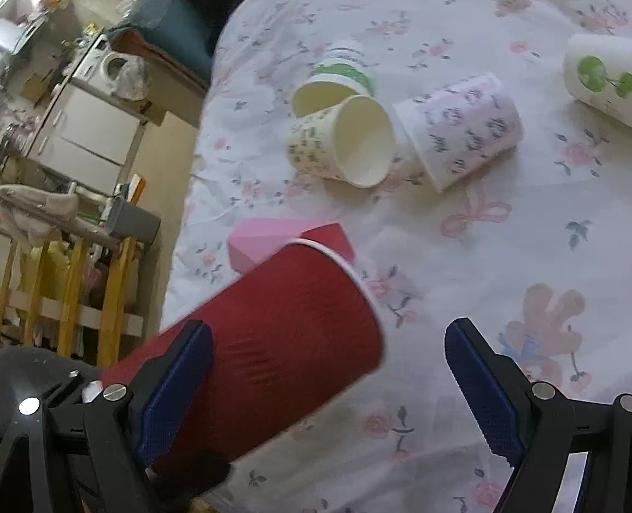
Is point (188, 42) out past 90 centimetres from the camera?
No.
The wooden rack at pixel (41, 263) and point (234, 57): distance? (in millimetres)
About 1523 millimetres.
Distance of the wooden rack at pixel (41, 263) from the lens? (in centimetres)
About 127 centimetres.
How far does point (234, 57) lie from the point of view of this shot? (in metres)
About 0.46 metres.
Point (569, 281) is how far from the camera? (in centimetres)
About 16 centimetres.
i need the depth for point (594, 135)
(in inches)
About 6 inches.
